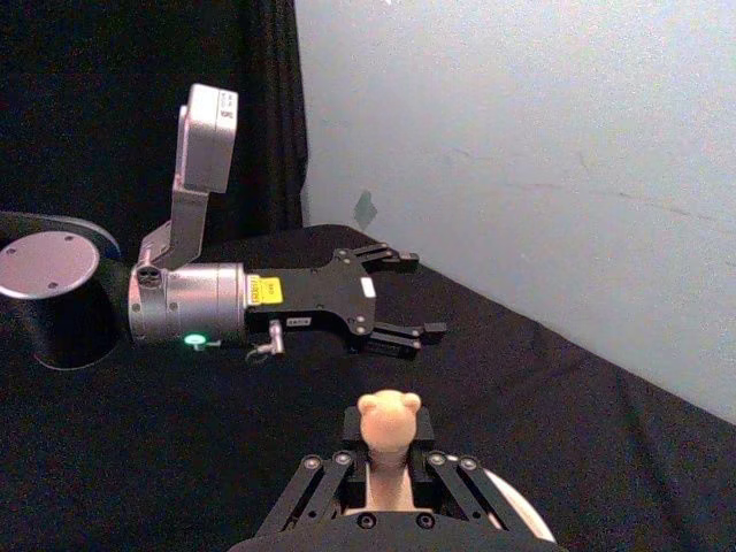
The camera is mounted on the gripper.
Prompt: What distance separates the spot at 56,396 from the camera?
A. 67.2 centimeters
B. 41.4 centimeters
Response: B.

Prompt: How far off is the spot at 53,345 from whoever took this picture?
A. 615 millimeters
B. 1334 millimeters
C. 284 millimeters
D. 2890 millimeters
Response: C.

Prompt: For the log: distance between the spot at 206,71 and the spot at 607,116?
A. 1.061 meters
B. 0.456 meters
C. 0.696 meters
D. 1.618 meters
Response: C.

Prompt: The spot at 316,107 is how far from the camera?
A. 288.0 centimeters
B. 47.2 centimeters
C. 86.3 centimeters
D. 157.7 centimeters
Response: C.

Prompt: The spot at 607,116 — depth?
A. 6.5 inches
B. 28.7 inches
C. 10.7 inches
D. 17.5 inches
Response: D.

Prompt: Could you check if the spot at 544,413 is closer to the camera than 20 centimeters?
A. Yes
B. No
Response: B.

